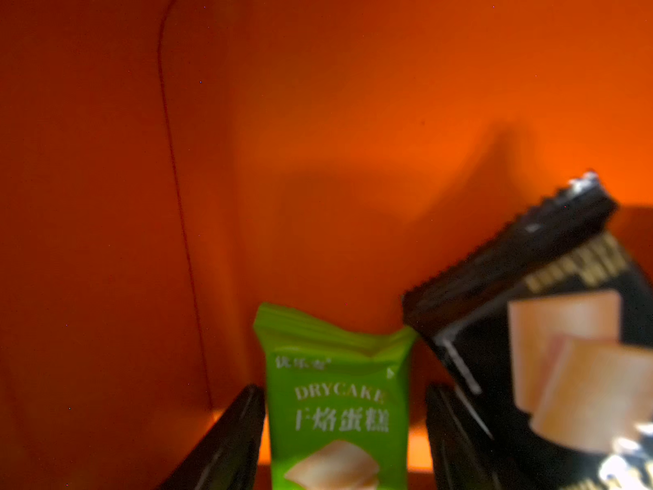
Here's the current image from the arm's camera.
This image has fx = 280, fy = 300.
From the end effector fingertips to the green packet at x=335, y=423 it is 1.1 cm.
